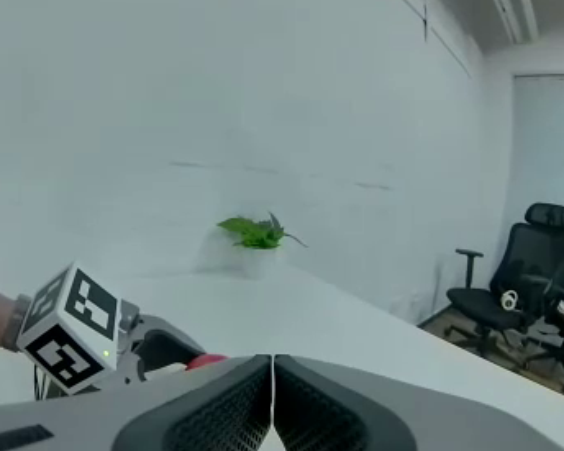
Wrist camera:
What's the as-the-crow-flies distance from the spot at pixel [374, 109] to the spot at pixel [197, 177]? Answer in mm. ~816 mm
What's the depth to the spot at pixel [146, 82]? Answer in mm. ~542 mm
Which object lies further away from the lens, the spot at pixel [430, 71] or the spot at pixel [195, 41]? the spot at pixel [430, 71]
Find the difference in distance from the camera, the spot at pixel [197, 177] versus the spot at pixel [315, 323]. Answer in mm. ~157 mm
Between the spot at pixel [374, 109] and the spot at pixel [125, 309], which is further from where the shot was taken? the spot at pixel [374, 109]
What's the distance between the spot at pixel [315, 323] and the spot at pixel [146, 82]? Answer in mm. ~716 mm
Based on this photo, what's the distance between the spot at pixel [195, 41] and the spot at pixel [430, 71]? Answer in mm. ~1353 mm
